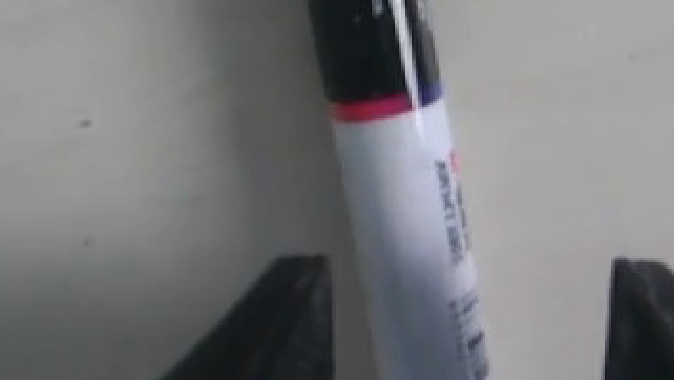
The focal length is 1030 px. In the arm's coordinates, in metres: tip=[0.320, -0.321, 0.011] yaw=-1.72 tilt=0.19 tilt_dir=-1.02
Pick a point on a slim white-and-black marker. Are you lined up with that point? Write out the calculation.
Slim white-and-black marker: pixel (402, 236)
Going straight down, the gripper lands at: (469, 285)
Offset right in the picture ≈ -0.008 m
Offset up in the picture ≈ 0.008 m
Picture right, in the arm's axes = (cos(yaw), sin(yaw)) = (cos(-1.72), sin(-1.72)) = (-0.149, -0.989)
Picture up, in the arm's axes = (-sin(yaw), cos(yaw)) = (0.989, -0.149)
Move = offset right × picture right + offset up × picture up = -0.008 × (-0.149, -0.989) + 0.008 × (0.989, -0.149) = (0.009, 0.007) m
Goal = tip + move = (0.320, -0.321) + (0.009, 0.007) = (0.329, -0.314) m
Length of the move = √(0.009² + 0.007²) = 0.011 m
Lined up (within 0.02 m)? 0.011 < 0.02, so yes
